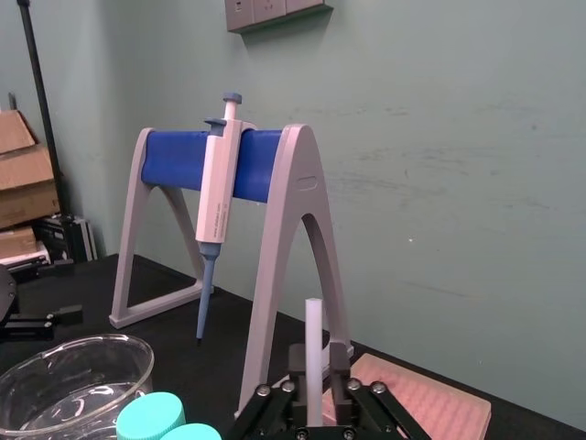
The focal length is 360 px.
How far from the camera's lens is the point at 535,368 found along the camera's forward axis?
59.4 centimetres

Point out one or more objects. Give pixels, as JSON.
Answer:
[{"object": "stirring rod", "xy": [314, 347]}]

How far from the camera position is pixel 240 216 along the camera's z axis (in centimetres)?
94.7

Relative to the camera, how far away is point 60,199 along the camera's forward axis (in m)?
1.072

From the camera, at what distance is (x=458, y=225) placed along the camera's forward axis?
621 mm

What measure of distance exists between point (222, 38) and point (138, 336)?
710 mm

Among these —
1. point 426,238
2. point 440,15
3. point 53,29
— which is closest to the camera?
point 440,15

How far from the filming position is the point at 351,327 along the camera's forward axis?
81.4 centimetres

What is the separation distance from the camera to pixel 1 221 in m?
1.486

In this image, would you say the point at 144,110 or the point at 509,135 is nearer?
the point at 509,135

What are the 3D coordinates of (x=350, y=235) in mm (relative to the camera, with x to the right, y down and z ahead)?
(113, 20, 763)

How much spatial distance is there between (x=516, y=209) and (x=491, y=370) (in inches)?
11.64

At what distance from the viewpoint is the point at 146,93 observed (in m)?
1.112

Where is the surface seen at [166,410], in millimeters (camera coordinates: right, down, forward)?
(-71, 100, 194)

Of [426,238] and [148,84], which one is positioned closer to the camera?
[426,238]

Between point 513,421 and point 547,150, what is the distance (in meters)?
0.382

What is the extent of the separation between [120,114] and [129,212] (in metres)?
0.911

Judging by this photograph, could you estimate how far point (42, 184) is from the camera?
154.6cm
